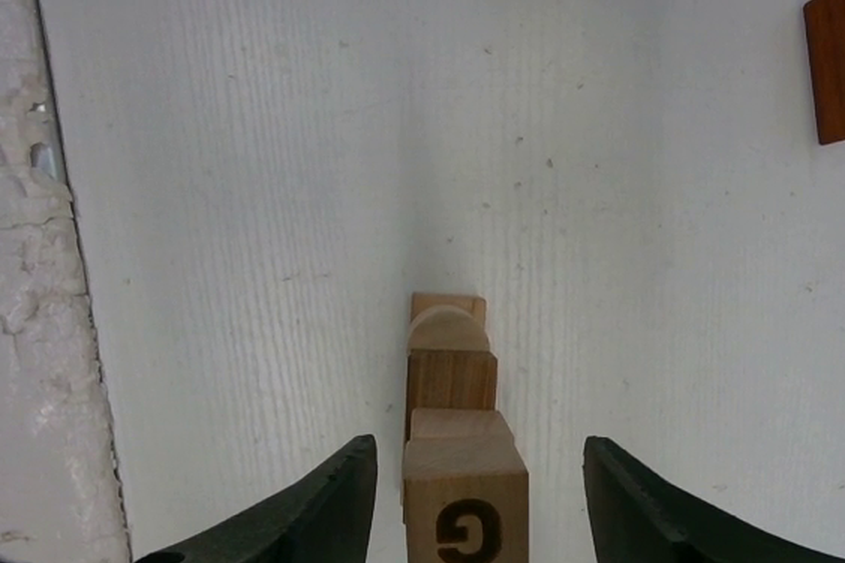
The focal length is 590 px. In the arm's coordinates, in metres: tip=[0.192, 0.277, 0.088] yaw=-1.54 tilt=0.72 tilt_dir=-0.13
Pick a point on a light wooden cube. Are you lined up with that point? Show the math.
Light wooden cube: at (465, 484)
Going straight down, the gripper lands at: (468, 393)
Offset right in the image ≈ -0.006 m
Offset up in the image ≈ -0.009 m
Image right, in the arm's axes = (cos(yaw), sin(yaw)) = (cos(-1.54), sin(-1.54)) = (0.031, -1.000)
Image up, in the arm's axes = (-sin(yaw), cos(yaw)) = (1.000, 0.031)
Move = offset right * image right + offset up * image up = -0.006 * (0.031, -1.000) + (-0.009) * (1.000, 0.031) = (-0.009, 0.006) m
Goal = tip + move = (0.192, 0.277) + (-0.009, 0.006) = (0.183, 0.283) m
Distance to move = sqrt((-0.009)^2 + 0.006^2) = 0.011 m
Lined up (within 0.02 m)? 0.011 < 0.02, so yes
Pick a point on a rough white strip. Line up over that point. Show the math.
Rough white strip: at (62, 506)
Going straight down, the gripper lands at: (468, 393)
Offset right in the image ≈ -0.161 m
Offset up in the image ≈ -0.053 m
Image right, in the arm's axes = (cos(yaw), sin(yaw)) = (cos(-1.54), sin(-1.54)) = (0.031, -1.000)
Image up, in the arm's axes = (-sin(yaw), cos(yaw)) = (1.000, 0.031)
Move = offset right * image right + offset up * image up = -0.161 * (0.031, -1.000) + (-0.053) * (1.000, 0.031) = (-0.058, 0.159) m
Goal = tip + move = (0.192, 0.277) + (-0.058, 0.159) = (0.134, 0.436) m
Distance to move = sqrt((-0.058)^2 + 0.159^2) = 0.169 m
Already lined up (within 0.02 m)? 0.169 >= 0.02, so no
